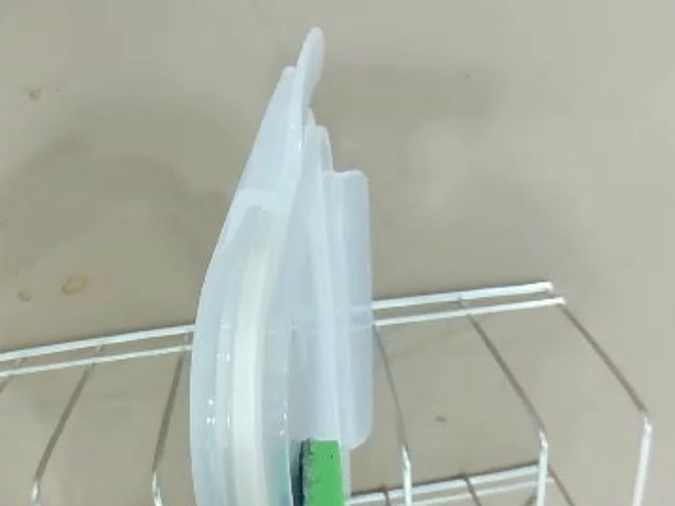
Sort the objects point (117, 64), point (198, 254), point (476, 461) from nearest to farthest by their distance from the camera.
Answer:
point (117, 64), point (198, 254), point (476, 461)

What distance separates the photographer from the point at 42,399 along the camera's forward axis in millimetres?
272

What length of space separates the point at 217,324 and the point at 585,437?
0.242 metres

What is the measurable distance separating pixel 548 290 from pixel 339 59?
125 millimetres

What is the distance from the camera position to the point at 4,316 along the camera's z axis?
263 mm

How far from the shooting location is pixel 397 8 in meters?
0.245

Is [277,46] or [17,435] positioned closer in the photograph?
[277,46]

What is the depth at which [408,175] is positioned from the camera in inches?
10.25

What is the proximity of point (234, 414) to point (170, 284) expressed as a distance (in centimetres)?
17.2

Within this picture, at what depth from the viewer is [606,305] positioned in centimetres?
27.8

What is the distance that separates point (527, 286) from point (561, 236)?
25mm

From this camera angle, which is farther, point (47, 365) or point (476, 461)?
point (476, 461)

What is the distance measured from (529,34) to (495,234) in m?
0.080

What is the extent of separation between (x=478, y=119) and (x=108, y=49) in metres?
0.142

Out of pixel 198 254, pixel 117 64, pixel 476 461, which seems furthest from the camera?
pixel 476 461

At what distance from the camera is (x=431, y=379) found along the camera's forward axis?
0.920 feet

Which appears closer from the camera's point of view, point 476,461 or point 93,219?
point 93,219

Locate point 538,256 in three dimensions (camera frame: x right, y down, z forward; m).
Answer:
(0.082, 0.000, 0.271)

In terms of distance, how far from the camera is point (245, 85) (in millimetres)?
248

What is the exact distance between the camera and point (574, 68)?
253 millimetres

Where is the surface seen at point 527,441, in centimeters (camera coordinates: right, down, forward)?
(8.6, 8.2, 29.1)

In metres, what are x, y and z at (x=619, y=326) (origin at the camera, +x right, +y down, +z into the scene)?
(0.123, 0.029, 0.281)

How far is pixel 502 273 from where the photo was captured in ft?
0.892
